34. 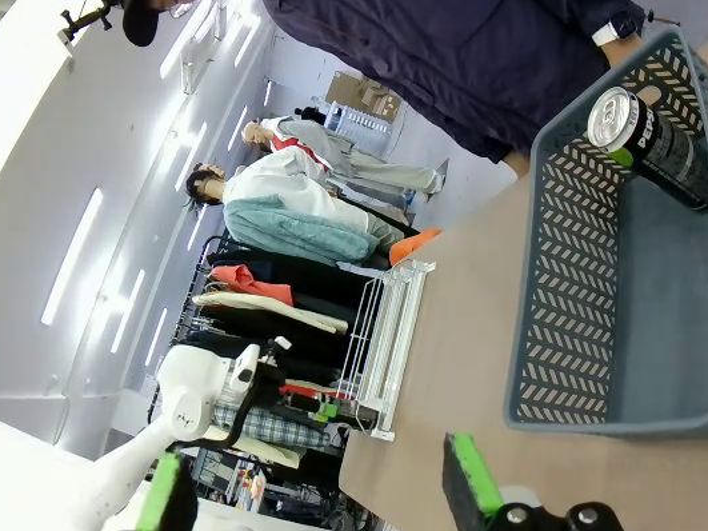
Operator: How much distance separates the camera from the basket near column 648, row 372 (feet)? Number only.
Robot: 1.3
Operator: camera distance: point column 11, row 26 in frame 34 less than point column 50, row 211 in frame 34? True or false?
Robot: True.
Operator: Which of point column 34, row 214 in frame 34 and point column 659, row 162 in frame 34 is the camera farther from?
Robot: point column 34, row 214 in frame 34
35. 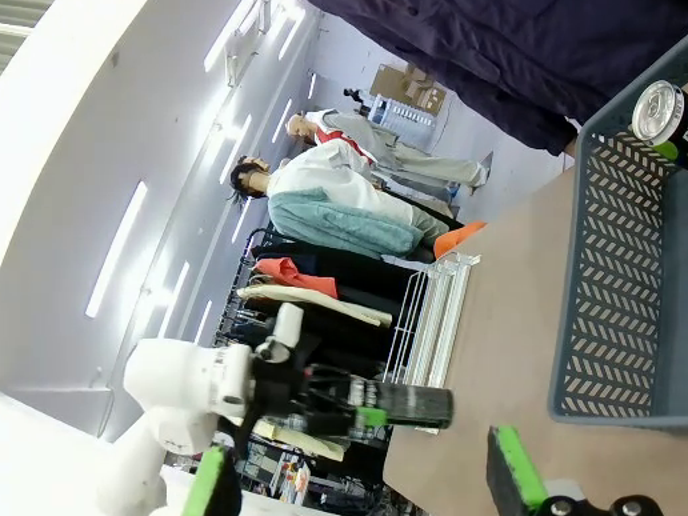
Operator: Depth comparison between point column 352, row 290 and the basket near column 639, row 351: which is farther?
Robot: point column 352, row 290
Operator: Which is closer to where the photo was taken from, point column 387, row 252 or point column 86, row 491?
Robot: point column 86, row 491
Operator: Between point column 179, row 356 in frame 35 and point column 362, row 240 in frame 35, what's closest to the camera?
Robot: point column 179, row 356 in frame 35
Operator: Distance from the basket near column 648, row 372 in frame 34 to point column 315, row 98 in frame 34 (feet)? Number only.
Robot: 18.7
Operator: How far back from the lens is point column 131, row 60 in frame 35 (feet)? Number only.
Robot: 8.4
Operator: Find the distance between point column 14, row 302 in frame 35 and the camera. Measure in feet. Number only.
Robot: 7.1
